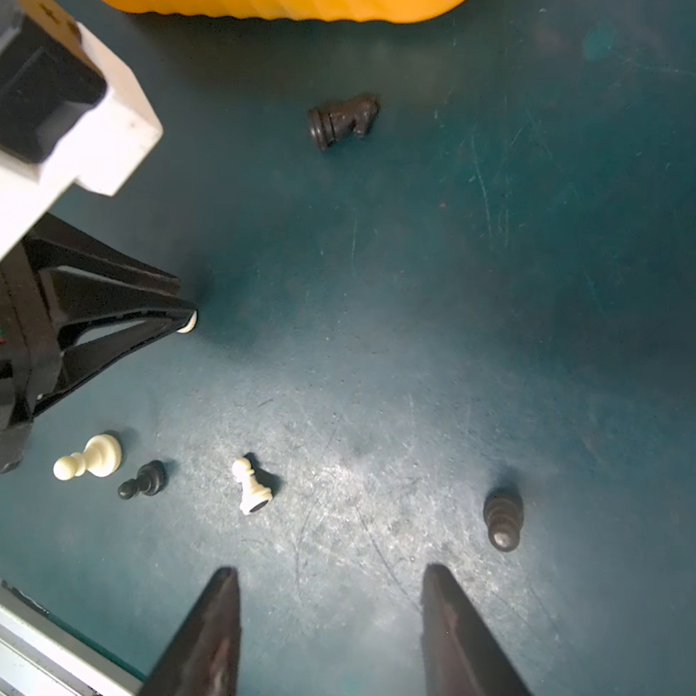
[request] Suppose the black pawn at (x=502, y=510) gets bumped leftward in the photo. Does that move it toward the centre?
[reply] Yes.
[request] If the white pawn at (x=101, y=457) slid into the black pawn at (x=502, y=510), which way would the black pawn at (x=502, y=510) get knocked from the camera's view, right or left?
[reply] Right.
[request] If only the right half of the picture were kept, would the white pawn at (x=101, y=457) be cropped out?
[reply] Yes.
